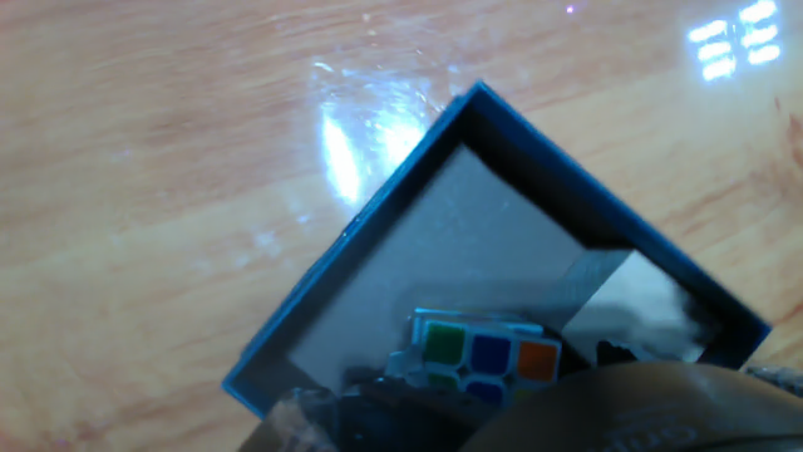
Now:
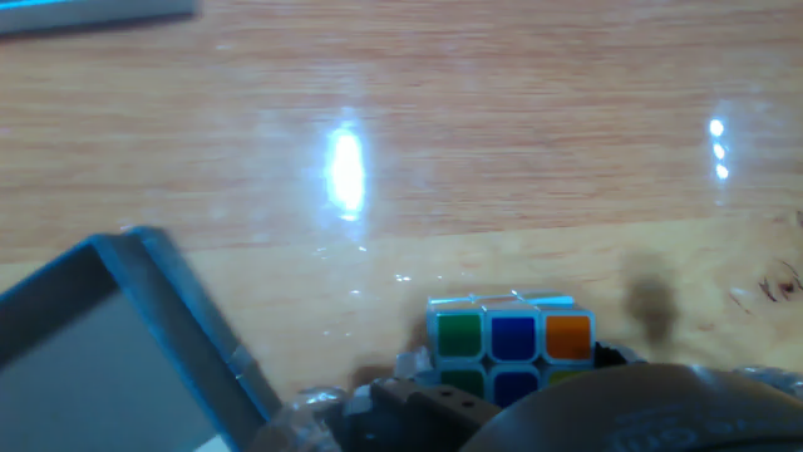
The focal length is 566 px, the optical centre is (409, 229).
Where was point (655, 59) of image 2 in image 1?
out of view
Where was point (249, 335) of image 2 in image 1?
hidden
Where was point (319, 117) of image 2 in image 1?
out of view
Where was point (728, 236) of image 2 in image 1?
out of view
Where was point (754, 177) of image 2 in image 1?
out of view
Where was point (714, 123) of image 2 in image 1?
out of view
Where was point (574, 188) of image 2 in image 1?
out of view
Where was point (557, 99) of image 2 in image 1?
out of view
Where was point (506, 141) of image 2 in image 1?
out of view
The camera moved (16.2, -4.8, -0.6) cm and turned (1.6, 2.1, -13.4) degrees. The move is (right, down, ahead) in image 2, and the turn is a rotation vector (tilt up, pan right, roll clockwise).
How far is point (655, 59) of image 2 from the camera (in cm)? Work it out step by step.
Same point in image 1: out of view, so can't triangulate
Depth by eye ≈ 31.3 cm
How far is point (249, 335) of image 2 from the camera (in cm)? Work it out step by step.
Same point in image 1: hidden, so can't triangulate
Depth by eye ≈ 29.5 cm
